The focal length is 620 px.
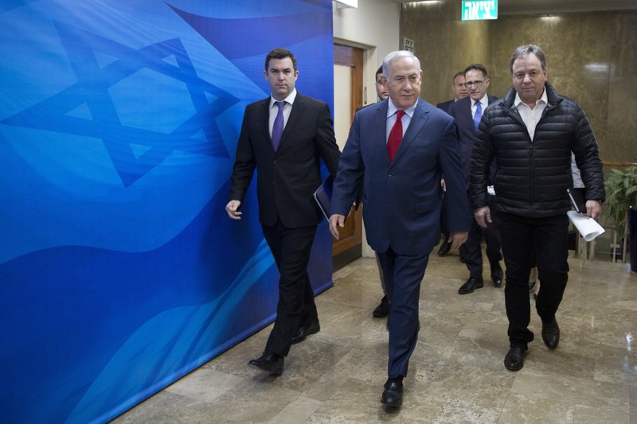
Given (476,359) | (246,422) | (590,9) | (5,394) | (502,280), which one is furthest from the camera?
(590,9)

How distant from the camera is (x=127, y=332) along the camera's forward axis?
3.10m

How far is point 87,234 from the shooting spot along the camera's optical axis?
282cm

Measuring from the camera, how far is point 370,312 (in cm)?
464

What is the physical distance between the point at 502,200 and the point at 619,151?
8.43 meters

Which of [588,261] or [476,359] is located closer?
[476,359]

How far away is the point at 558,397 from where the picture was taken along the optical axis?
3217 millimetres

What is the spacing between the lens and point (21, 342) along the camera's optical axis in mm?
2539

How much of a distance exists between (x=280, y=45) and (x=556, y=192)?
6.98 feet

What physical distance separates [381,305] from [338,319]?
33 centimetres

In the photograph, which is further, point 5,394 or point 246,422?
point 246,422

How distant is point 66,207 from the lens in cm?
270

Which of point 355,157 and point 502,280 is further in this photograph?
point 502,280

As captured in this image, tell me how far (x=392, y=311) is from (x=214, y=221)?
1.25m

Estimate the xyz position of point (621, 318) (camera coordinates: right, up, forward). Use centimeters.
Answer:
(217, -76, 443)

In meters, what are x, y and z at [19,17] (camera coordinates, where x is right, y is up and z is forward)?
(-1.19, 0.78, 2.46)

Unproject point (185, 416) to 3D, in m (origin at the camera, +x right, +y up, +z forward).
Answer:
(-0.66, -1.02, 3.07)

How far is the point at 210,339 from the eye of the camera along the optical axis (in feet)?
12.4

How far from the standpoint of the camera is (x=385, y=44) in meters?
6.32

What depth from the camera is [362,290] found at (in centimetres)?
523

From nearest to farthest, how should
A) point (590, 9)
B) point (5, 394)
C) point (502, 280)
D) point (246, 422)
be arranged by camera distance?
1. point (5, 394)
2. point (246, 422)
3. point (502, 280)
4. point (590, 9)

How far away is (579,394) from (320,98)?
2.85 m

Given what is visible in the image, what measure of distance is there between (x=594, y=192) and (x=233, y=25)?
2329 mm
